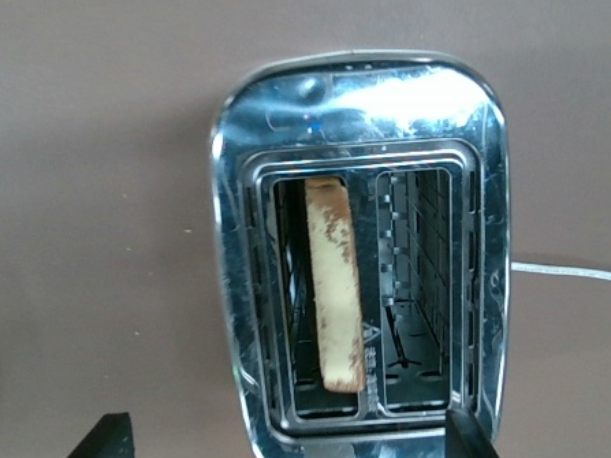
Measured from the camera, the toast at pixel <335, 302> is 11.0 in away.
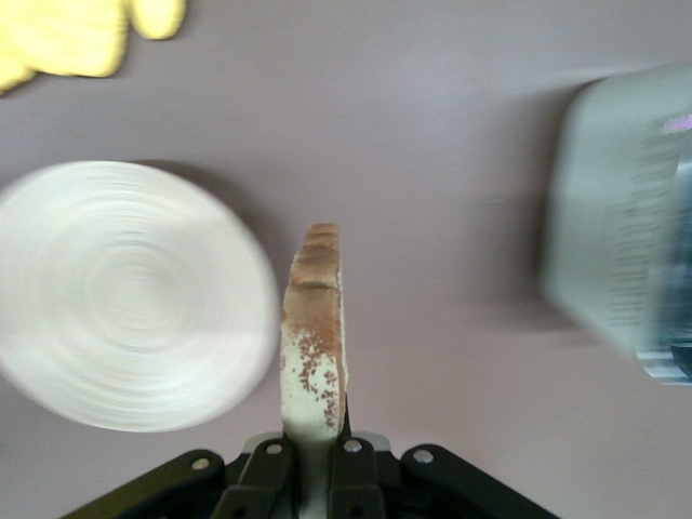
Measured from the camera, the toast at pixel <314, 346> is 4.3 in away.
